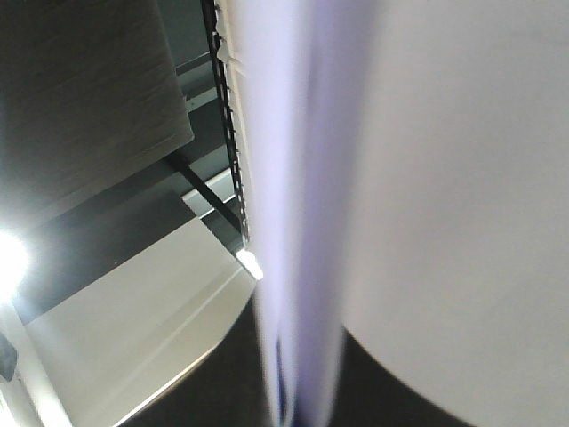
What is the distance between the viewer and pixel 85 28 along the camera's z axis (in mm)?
1111

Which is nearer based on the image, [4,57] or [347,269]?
[347,269]

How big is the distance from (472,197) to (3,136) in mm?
1190

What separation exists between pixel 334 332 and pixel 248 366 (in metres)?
0.020

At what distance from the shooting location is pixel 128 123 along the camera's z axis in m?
1.349

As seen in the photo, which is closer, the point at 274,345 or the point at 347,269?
the point at 274,345

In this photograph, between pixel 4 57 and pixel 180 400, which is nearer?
pixel 180 400

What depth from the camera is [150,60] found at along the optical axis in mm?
1280

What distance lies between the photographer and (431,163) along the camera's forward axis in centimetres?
38.1

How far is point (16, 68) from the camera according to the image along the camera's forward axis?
1063mm

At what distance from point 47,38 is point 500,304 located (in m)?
1.129

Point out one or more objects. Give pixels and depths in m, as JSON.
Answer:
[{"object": "paper", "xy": [444, 178], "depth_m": 0.375}]

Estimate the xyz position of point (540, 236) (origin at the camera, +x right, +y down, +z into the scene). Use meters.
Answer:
(0.173, 0.025, 0.300)

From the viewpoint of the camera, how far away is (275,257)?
10.0cm

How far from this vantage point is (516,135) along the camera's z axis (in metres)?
0.276

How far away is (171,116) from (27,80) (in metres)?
0.439

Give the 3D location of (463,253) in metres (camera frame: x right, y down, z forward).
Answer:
(0.163, 0.050, 0.403)

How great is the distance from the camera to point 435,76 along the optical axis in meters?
0.315
